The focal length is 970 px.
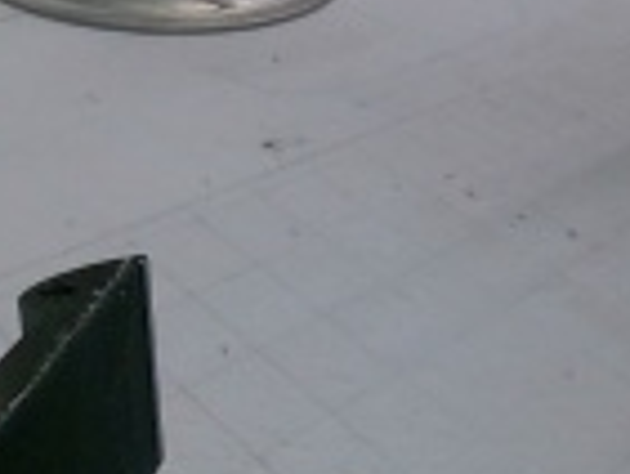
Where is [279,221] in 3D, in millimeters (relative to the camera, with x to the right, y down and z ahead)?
(-9, -4, 252)

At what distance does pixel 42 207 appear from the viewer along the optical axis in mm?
247

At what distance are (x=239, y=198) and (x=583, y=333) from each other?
0.095 m

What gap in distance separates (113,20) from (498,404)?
206mm

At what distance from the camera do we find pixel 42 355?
0.272ft

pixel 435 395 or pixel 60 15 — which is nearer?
pixel 435 395

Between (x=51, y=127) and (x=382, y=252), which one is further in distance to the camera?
(x=51, y=127)

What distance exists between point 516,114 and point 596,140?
2.8 centimetres

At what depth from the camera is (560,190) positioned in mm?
279

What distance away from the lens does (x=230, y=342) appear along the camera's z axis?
211mm

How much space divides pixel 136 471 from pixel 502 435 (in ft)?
0.353

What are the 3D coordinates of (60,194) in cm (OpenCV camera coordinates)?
(-6.5, -1.1, 25.3)

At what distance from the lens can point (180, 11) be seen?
34.7 centimetres

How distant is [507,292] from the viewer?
235mm

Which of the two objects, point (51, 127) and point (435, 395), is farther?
point (51, 127)

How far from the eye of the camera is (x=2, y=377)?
0.081 m

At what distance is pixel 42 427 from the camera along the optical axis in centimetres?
7.9

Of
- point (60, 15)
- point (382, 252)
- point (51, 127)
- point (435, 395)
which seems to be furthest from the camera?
point (60, 15)

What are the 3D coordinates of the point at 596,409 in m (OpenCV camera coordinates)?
(0.061, 0.037, 0.203)

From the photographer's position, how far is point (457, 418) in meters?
0.197

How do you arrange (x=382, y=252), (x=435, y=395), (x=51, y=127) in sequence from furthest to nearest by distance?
(x=51, y=127) > (x=382, y=252) > (x=435, y=395)

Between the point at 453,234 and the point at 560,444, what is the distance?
7.6cm

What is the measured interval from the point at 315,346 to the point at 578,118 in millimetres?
153
